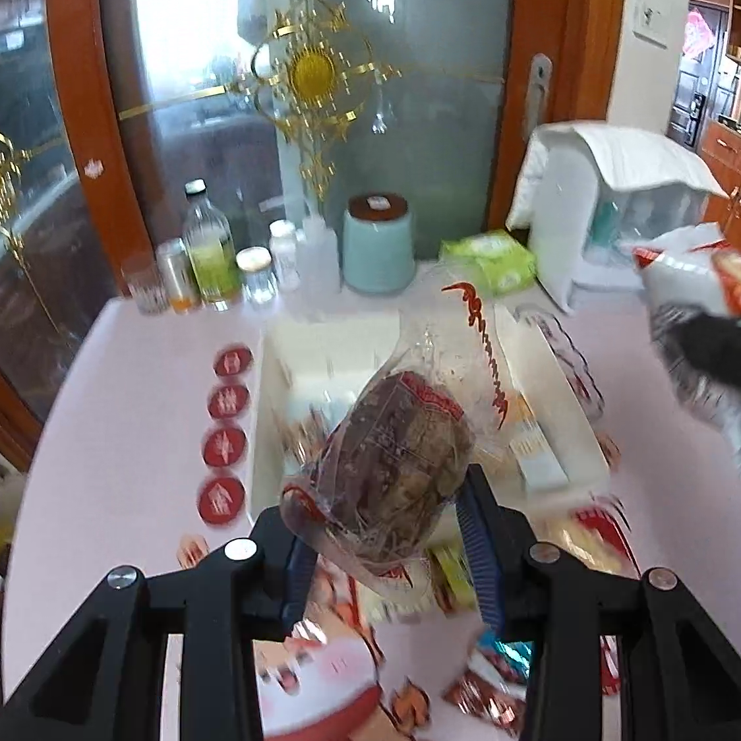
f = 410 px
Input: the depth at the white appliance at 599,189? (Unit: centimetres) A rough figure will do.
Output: roughly 43 centimetres
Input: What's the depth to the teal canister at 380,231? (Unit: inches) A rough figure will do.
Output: roughly 21 inches
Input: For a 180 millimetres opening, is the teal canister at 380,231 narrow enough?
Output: yep
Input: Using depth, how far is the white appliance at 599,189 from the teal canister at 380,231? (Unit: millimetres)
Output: roughly 307 millimetres
